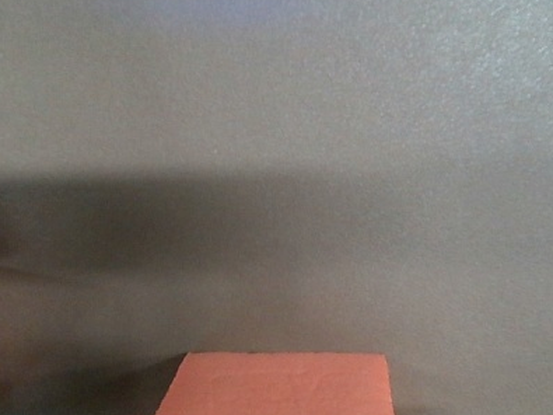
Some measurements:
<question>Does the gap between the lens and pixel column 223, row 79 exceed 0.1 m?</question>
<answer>Yes.</answer>
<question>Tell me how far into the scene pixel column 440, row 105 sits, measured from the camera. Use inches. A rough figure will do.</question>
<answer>~6 in.</answer>
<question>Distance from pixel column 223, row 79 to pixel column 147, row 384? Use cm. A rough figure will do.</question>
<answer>~10 cm.</answer>
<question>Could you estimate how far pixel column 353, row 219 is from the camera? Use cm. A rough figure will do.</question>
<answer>~16 cm.</answer>
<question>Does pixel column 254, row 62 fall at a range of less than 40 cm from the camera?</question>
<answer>Yes.</answer>
